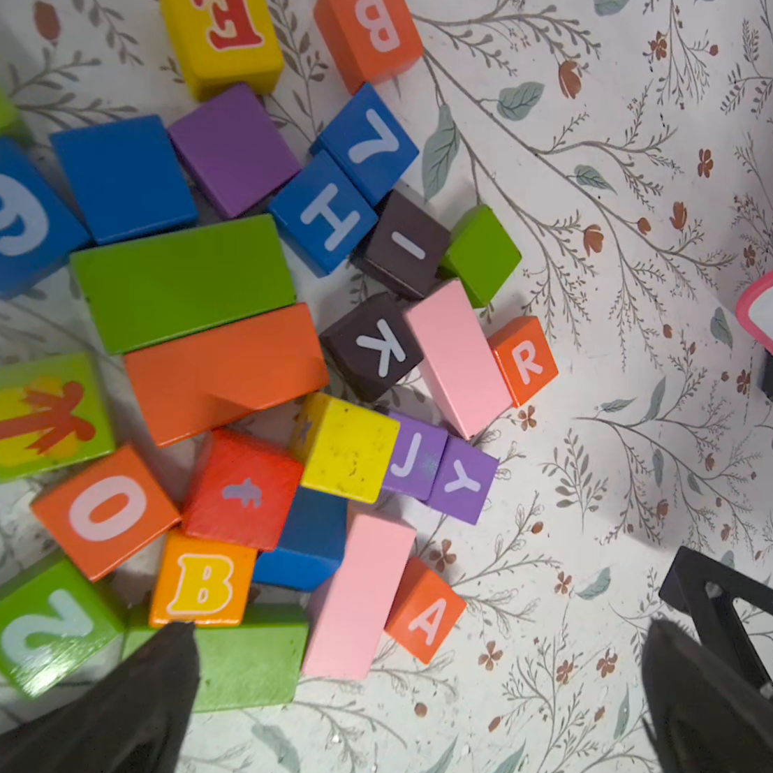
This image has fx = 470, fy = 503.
For alignment with the block at x=427, y=610, what lateral step should the arm take?
left by 0.2 cm
For alignment with the pink bar at x=357, y=596, what lateral step should the arm take?
left by 2.9 cm
What's the camera's distance to the block at x=427, y=610?
about 20.1 cm
How far does the arm still need to advance before the fingertips are even with the pink bar at x=357, y=596?
about 6.6 cm
